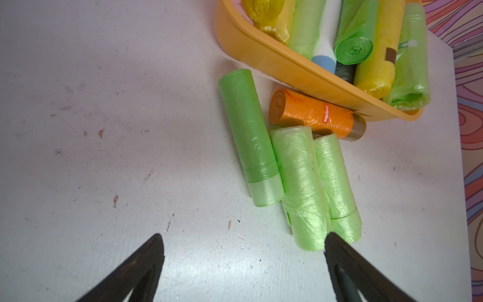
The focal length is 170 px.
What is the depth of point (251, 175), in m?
0.189
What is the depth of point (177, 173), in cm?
18.8
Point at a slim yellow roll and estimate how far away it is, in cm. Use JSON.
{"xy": [374, 71], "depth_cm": 22.1}
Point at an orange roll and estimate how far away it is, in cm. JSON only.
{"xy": [295, 109], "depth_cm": 20.9}
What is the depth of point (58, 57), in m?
0.158
